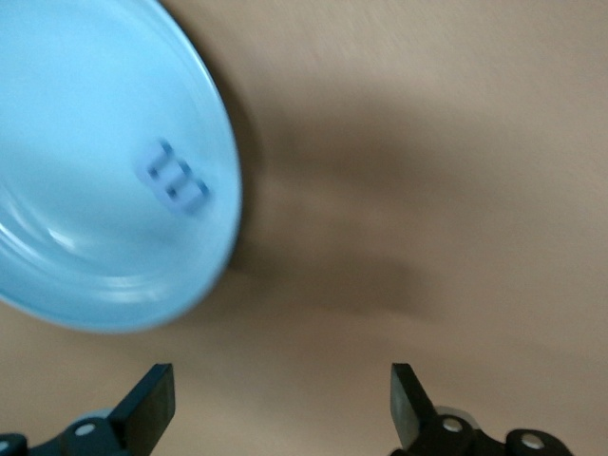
Question: Does the camera see the blue plate @ x=57, y=285 at a greater distance than the spot at x=183, y=36? Write 1 for yes and 0 for no.
Answer: 1

Question: is the spot at x=334, y=265 more distant from the lens than the spot at x=159, y=429
Write 1 for yes and 0 for no.
Answer: 1

